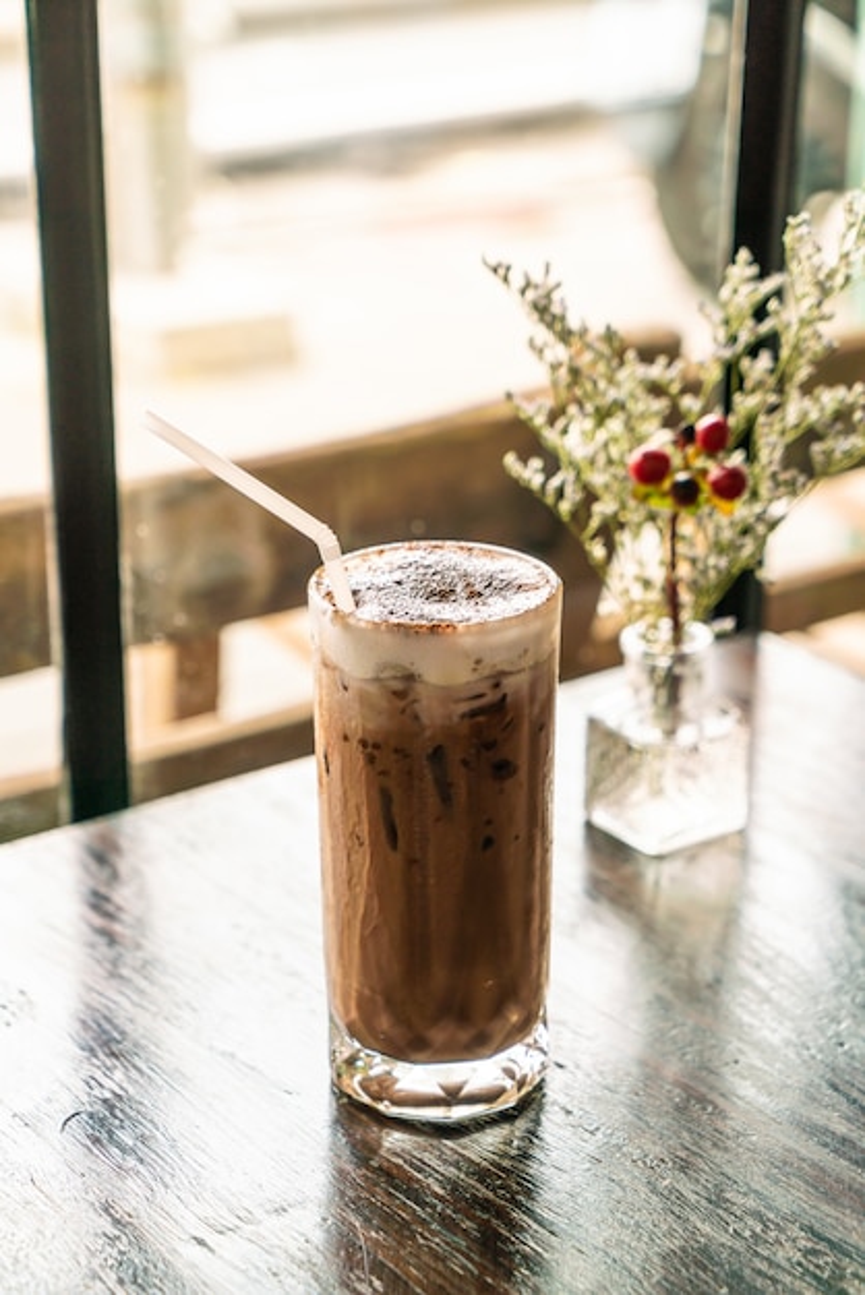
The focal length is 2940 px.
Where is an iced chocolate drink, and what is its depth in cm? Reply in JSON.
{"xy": [435, 824], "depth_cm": 79.0}
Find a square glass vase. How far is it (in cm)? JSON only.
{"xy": [667, 747], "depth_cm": 97.3}
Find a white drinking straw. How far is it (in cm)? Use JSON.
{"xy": [263, 501], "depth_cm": 79.8}
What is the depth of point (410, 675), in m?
0.782
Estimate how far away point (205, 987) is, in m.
0.887
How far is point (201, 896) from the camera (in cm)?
94.1
